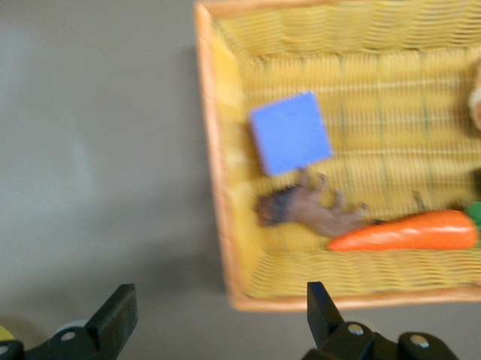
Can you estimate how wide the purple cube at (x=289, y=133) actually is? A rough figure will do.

about 63 mm

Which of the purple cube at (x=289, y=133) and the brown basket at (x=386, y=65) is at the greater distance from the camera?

the brown basket

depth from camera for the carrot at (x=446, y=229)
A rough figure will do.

about 290 mm

